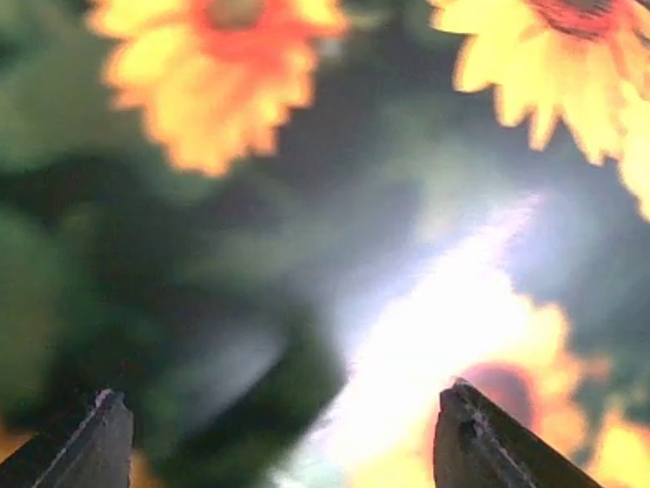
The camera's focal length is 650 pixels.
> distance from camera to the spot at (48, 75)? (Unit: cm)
8.8 cm
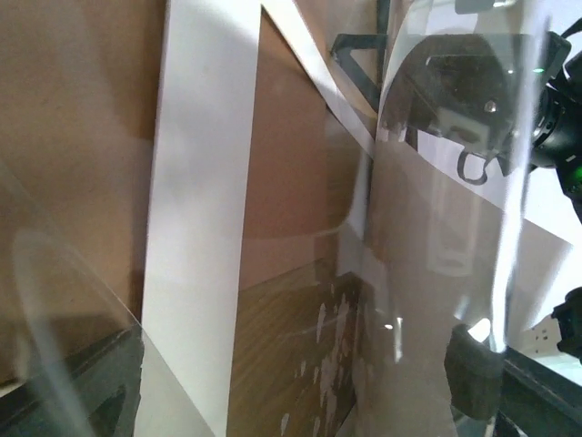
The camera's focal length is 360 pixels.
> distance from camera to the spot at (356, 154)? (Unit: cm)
31.5 cm
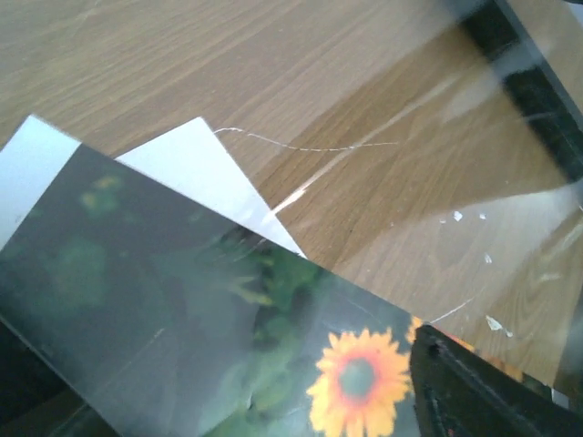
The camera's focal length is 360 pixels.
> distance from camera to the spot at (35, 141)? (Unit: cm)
11.4 cm
